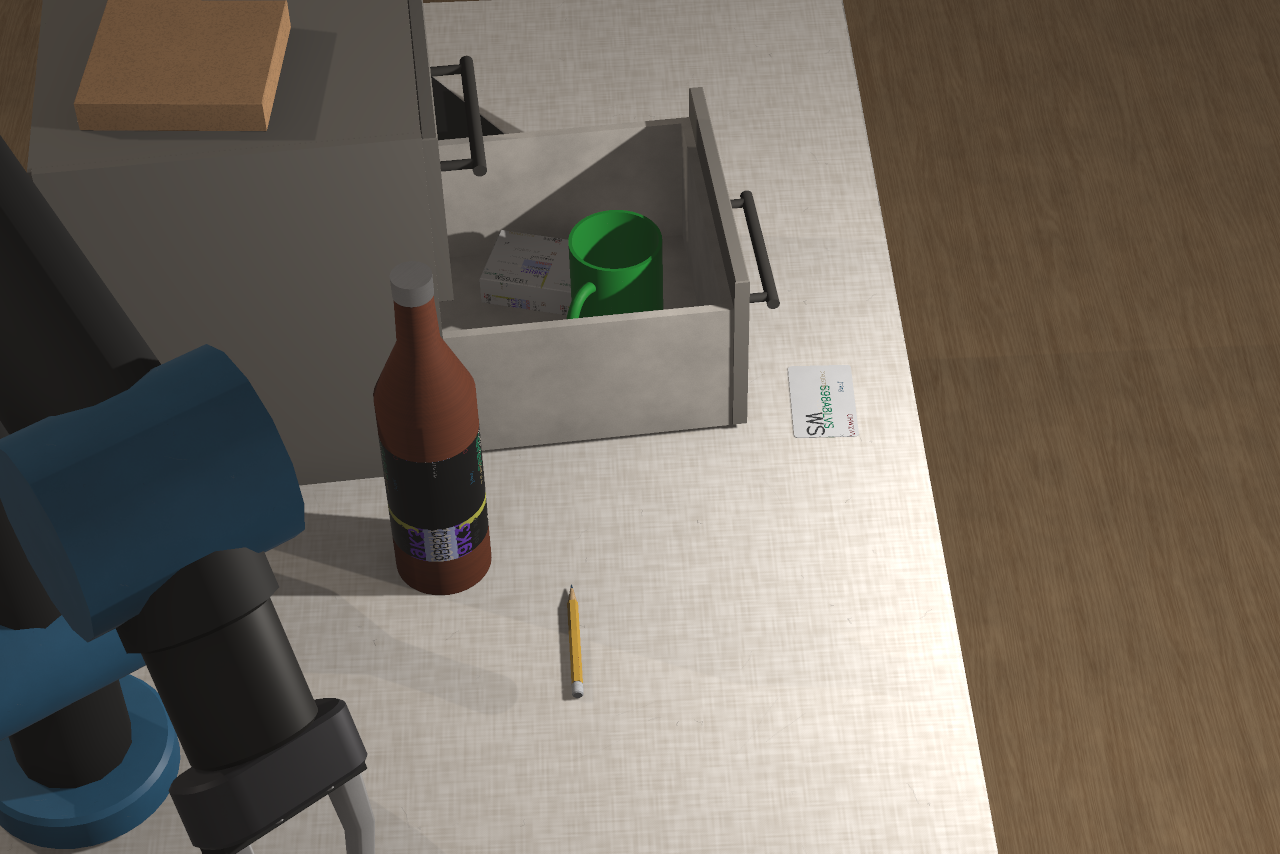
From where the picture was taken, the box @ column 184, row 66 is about one hundred seventy-one centimetres away.
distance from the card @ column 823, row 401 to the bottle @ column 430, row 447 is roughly forty-one centimetres
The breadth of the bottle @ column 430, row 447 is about seven centimetres.
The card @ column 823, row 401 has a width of five centimetres.
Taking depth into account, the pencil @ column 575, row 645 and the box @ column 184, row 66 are fifty-two centimetres apart.
